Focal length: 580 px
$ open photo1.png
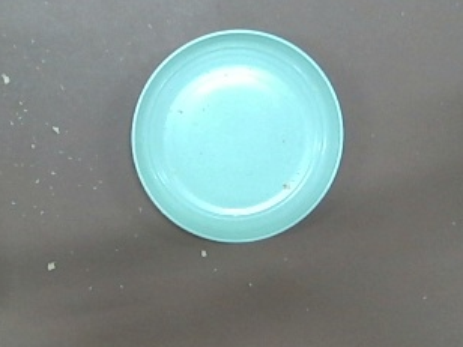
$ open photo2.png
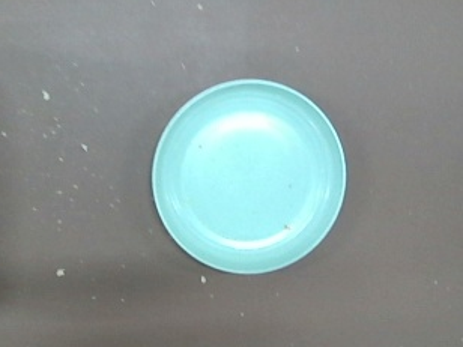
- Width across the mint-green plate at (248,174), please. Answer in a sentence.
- Measured across, the mint-green plate at (248,174) comes to 20.1cm.
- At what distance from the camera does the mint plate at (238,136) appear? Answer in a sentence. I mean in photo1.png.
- The mint plate at (238,136) is at a depth of 56.4cm.
